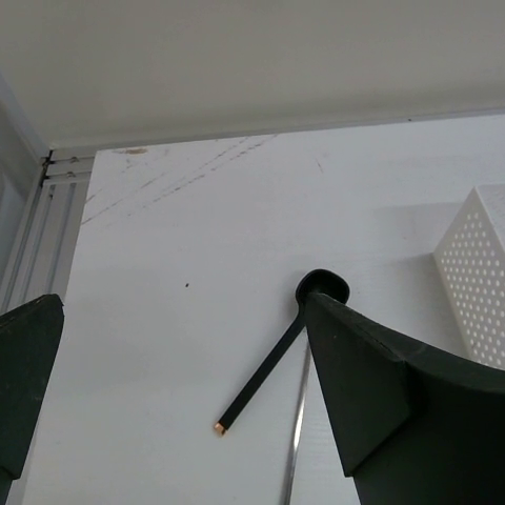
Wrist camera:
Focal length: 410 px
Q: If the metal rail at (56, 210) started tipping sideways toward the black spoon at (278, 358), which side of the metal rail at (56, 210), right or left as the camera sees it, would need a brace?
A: right
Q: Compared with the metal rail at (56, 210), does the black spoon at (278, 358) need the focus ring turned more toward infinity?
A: no
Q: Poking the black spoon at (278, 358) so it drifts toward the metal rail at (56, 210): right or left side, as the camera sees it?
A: right
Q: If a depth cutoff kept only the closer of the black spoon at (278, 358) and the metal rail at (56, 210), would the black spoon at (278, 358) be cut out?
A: no
